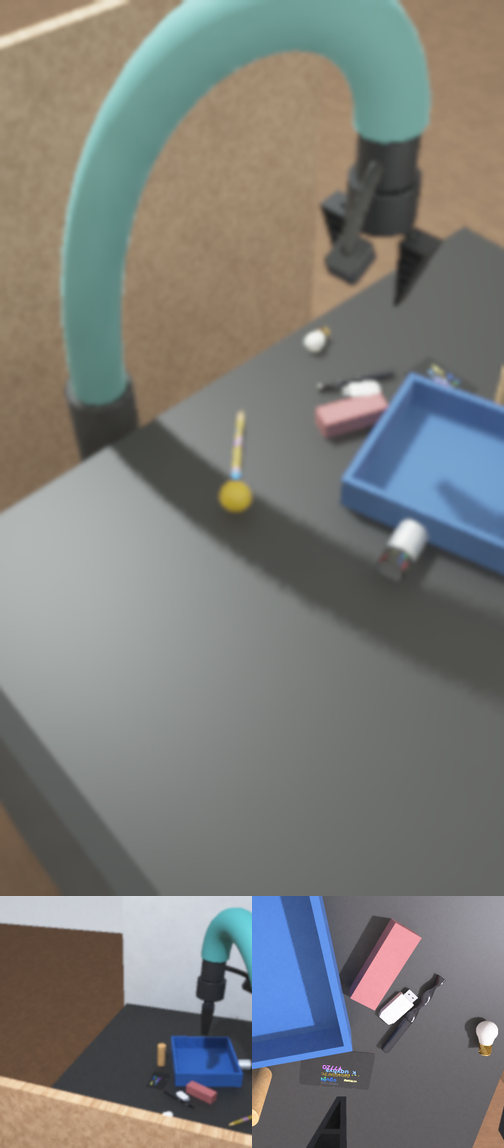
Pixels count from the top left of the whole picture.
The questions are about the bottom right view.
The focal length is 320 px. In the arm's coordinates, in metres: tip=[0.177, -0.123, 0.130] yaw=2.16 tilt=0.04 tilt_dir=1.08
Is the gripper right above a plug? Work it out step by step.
Plug: at (398, 1007)
Spot straight below the gripper: (375, 972)
Offset right in the image: about 0.029 m
Offset up in the image: about -0.046 m
Image right, in the arm's axes = (cos(yaw), sin(yaw)) = (cos(2.16), sin(2.16)) = (-0.556, 0.831)
Image up, in the arm's axes = (-sin(yaw), cos(yaw)) = (-0.831, -0.556)
Move = offset right * image right + offset up * image up = 0.029 * (-0.556, 0.831) + (-0.046) * (-0.831, -0.556) = (0.022, 0.050) m
Goal = tip + move = (0.177, -0.123) + (0.022, 0.050) = (0.199, -0.073) m
Distance to move = sqrt(0.022^2 + 0.050^2) = 0.055 m
Lined up (within 0.02 m)? 0.055 >= 0.02, so no
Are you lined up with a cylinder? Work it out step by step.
Cylinder: at (252, 1097)
Spot straight below the gripper: (375, 972)
Offset right in the image: about -0.125 m
Offset up in the image: about -0.124 m
Image right, in the arm's axes = (cos(yaw), sin(yaw)) = (cos(2.16), sin(2.16)) = (-0.556, 0.831)
Image up, in the arm's axes = (-sin(yaw), cos(yaw)) = (-0.831, -0.556)
Move = offset right * image right + offset up * image up = -0.125 * (-0.556, 0.831) + (-0.124) * (-0.831, -0.556) = (0.173, -0.035) m
Goal = tip + move = (0.177, -0.123) + (0.173, -0.035) = (0.350, -0.158) m
Distance to move = sqrt(0.173^2 + (-0.035)^2) = 0.177 m
Lined up (within 0.02 m)? 0.177 >= 0.02, so no
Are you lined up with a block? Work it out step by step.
Block: at (384, 964)
Spot straight below the gripper: (375, 972)
Offset right in the image: about 0.008 m
Offset up in the image: about 0.008 m
Image right, in the arm's axes = (cos(yaw), sin(yaw)) = (cos(2.16), sin(2.16)) = (-0.556, 0.831)
Image up, in the arm's axes = (-sin(yaw), cos(yaw)) = (-0.831, -0.556)
Move = offset right * image right + offset up * image up = 0.008 * (-0.556, 0.831) + 0.008 * (-0.831, -0.556) = (-0.011, 0.002) m
Goal = tip + move = (0.177, -0.123) + (-0.011, 0.002) = (0.166, -0.121) m
Distance to move = sqrt((-0.011)^2 + 0.002^2) = 0.011 m
Lined up (within 0.02 m)? 0.011 < 0.02, so yes
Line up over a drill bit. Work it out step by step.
Drill bit: at (411, 1015)
Spot straight below the gripper: (375, 972)
Offset right in the image: about 0.044 m
Offset up in the image: about -0.056 m
Image right, in the arm's axes = (cos(yaw), sin(yaw)) = (cos(2.16), sin(2.16)) = (-0.556, 0.831)
Image up, in the arm's axes = (-sin(yaw), cos(yaw)) = (-0.831, -0.556)
Move = offset right * image right + offset up * image up = 0.044 * (-0.556, 0.831) + (-0.056) * (-0.831, -0.556) = (0.022, 0.068) m
Goal = tip + move = (0.177, -0.123) + (0.022, 0.068) = (0.199, -0.055) m
Distance to move = sqrt(0.022^2 + 0.068^2) = 0.071 m
Lined up to begin with (within 0.02 m)? 0.071 >= 0.02, so no
